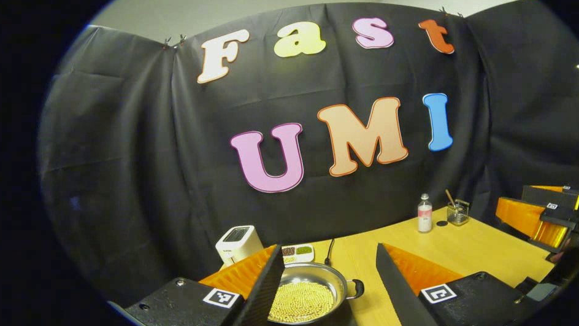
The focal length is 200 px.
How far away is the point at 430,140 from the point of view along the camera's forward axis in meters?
0.704

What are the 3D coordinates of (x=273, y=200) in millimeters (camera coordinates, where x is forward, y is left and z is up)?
(797, 68, -174)

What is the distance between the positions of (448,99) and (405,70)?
0.277m

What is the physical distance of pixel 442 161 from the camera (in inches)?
28.24

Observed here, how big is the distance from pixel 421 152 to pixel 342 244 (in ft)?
1.864

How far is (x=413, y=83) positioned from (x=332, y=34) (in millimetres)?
454

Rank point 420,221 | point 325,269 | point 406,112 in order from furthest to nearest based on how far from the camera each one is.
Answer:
point 406,112, point 420,221, point 325,269

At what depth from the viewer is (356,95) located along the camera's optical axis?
2.318 feet

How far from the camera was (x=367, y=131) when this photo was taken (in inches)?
28.08

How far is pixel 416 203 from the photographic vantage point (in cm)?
75.1

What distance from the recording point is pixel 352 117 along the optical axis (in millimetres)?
710

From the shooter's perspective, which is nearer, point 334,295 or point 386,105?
point 334,295

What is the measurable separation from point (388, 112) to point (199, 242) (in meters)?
1.073

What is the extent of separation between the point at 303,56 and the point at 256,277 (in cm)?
87.2

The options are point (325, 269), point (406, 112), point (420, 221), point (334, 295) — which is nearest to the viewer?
point (334, 295)

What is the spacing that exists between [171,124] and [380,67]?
3.318 feet

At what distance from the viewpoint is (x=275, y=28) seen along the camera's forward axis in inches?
29.57

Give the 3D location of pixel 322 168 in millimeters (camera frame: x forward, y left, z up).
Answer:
(760, -128, -25)

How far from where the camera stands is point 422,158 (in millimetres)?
721

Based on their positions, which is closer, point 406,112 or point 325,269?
point 325,269

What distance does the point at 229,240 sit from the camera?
2.195ft

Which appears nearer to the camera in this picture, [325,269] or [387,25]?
[325,269]

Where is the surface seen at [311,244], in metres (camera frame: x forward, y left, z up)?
(0.781, -0.084, -0.402)
